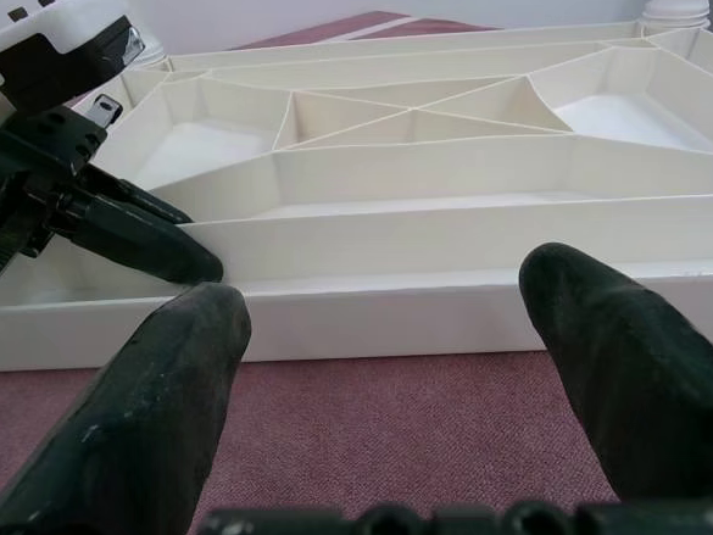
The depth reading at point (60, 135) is 7.2 inches.
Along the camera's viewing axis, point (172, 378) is 2.6 inches out.
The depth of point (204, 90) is 14.8 inches.
